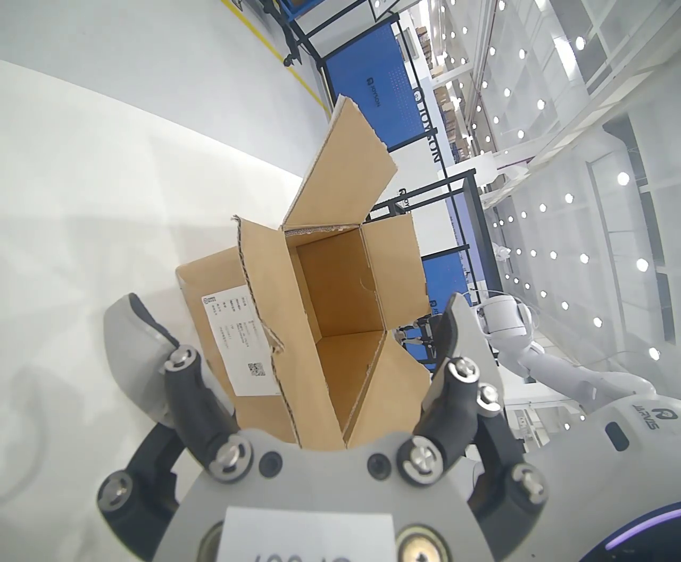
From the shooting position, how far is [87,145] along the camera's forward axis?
243 mm

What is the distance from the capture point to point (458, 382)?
77 mm

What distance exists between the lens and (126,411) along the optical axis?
0.750ft

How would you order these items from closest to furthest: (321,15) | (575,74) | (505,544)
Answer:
(505,544) → (321,15) → (575,74)

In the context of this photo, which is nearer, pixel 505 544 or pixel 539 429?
pixel 505 544

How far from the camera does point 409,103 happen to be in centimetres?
284.9

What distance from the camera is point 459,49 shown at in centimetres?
441.4

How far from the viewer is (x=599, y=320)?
4.131 m

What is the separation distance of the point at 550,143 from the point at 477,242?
15.207 feet

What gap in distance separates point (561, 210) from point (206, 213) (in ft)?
20.601

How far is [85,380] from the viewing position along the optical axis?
8.12 inches

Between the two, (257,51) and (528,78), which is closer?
(257,51)

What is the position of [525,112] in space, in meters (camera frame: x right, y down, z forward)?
(3.615, -3.123, 4.301)

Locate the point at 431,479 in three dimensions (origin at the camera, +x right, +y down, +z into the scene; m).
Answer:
(0.024, 0.043, 0.055)

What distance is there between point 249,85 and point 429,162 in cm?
207.1

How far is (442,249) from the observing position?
2995mm

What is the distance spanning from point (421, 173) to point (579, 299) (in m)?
4.217

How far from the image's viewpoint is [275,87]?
2.091 m

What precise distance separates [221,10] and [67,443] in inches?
100.66

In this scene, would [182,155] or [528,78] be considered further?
[528,78]

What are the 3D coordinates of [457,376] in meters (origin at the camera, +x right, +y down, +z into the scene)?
(0.041, 0.028, 0.078)

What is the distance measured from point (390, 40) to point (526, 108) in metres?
3.179

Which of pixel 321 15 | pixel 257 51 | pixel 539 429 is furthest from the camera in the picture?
pixel 539 429
